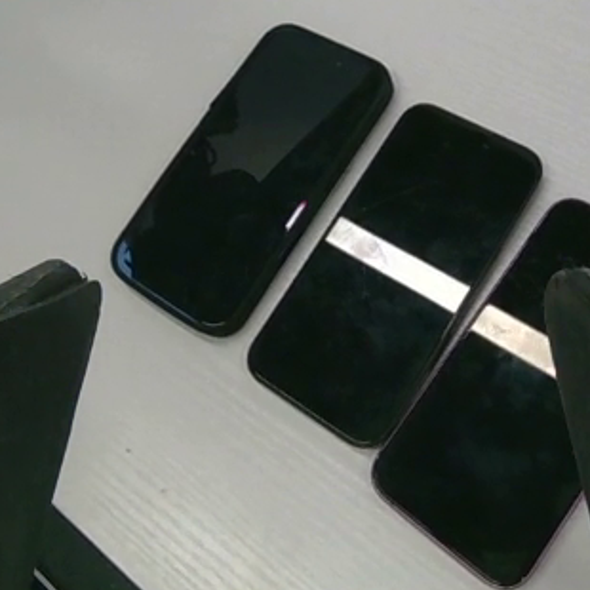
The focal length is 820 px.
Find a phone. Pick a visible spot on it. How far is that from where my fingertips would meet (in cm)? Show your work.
Where the fingertips would meet: pixel (318, 282), depth ≈ 14.9 cm
Phone: pixel (217, 223), depth ≈ 37.9 cm
Forward = object depth - fingertip depth = 37.9 - 14.9 = 23.0 cm
Right of the fingertips ≈ -5.0 cm
Down from the fingertips ≈ 0.1 cm
Total distance = sqrt(forward^2 + right^2 + down^2) = sqrt(23.0^2 + (-5.0)^2 + 0.1^2) = 23.5 cm
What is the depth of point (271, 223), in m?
0.374
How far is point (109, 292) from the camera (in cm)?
38.8
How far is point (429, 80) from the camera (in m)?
0.395
